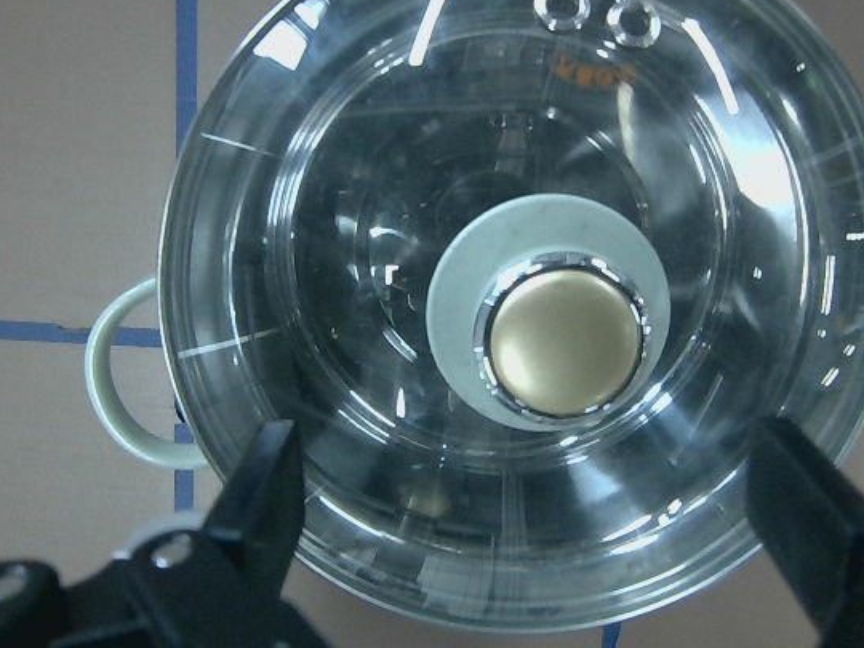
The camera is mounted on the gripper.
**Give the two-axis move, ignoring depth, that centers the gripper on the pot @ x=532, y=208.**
Right by 0.005 m / up by 0.042 m.

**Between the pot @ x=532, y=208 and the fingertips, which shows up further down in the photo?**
The fingertips.

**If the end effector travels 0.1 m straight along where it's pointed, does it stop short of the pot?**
Nope.

